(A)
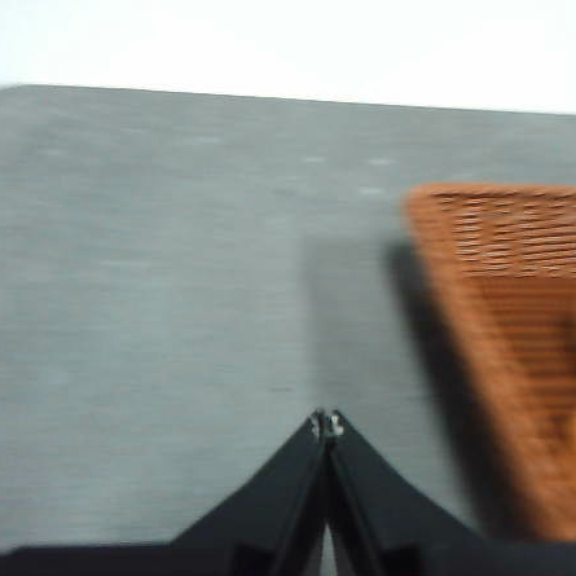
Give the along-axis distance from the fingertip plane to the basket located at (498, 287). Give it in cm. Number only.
25.0
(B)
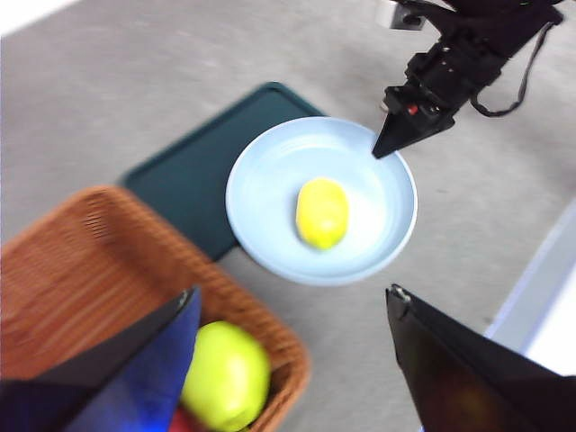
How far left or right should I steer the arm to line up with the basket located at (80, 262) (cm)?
left 22.6
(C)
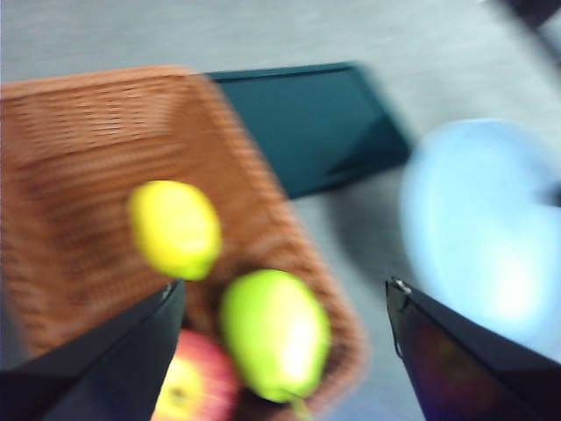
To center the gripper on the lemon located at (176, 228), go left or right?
left
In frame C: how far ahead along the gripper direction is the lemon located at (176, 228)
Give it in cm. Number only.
14.5
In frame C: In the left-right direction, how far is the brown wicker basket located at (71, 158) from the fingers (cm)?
left 17.6
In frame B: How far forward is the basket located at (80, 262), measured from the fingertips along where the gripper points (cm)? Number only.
27.5
